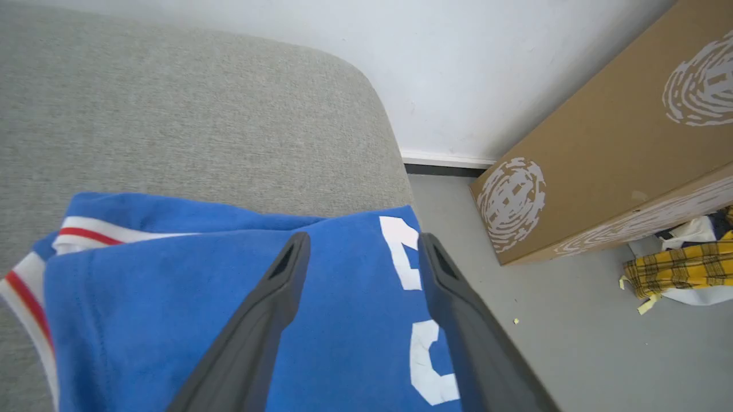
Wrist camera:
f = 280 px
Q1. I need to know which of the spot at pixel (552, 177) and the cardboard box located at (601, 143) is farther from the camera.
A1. the spot at pixel (552, 177)

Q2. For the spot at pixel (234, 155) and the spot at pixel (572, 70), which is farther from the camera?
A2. the spot at pixel (572, 70)

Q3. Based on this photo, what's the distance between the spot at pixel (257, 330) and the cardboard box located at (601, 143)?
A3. about 60.1 centimetres

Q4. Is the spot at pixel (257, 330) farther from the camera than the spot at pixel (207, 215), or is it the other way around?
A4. the spot at pixel (207, 215)

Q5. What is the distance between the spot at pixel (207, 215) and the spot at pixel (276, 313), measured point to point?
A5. about 10.9 centimetres

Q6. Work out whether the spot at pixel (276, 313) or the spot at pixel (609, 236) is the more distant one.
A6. the spot at pixel (609, 236)

